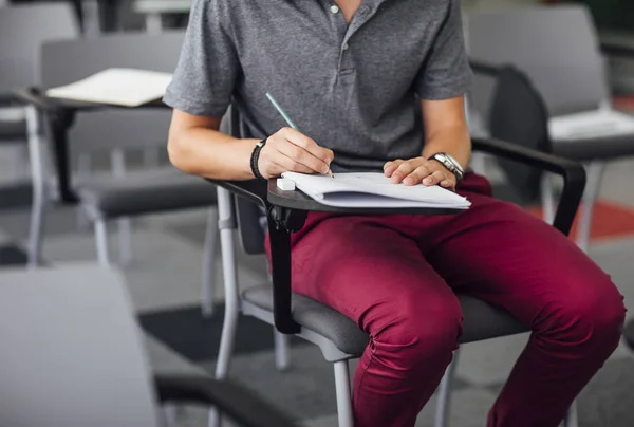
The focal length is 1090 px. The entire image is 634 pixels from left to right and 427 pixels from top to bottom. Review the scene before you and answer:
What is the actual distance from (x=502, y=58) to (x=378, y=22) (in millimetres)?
1634

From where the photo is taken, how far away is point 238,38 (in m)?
1.84

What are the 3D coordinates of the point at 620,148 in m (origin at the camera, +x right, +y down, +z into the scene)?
(0.89, -0.19, 3.19)

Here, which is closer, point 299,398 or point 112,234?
point 299,398

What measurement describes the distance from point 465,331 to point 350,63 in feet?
1.62

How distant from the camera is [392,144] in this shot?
191cm

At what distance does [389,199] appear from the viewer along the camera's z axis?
4.91ft

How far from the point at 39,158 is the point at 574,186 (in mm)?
1697

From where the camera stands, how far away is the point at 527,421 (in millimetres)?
1757

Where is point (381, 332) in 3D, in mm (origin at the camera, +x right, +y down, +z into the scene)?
(95, 173, 1584)

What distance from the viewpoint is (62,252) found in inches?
147

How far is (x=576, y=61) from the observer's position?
3.45m

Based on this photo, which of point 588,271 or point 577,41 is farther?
point 577,41

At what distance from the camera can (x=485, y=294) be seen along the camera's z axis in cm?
176

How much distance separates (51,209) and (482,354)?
224 cm

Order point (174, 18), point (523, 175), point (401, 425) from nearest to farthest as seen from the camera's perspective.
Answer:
1. point (401, 425)
2. point (523, 175)
3. point (174, 18)

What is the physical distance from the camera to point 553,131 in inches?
126

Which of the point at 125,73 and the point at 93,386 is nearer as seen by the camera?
the point at 93,386

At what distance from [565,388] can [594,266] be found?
0.20 metres

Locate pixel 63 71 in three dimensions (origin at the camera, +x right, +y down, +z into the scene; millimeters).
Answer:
(-647, -363, 2783)

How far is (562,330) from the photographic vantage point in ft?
5.54

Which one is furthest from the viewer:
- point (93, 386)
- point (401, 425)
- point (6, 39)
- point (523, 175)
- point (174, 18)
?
point (174, 18)

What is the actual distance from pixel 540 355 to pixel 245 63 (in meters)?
0.69
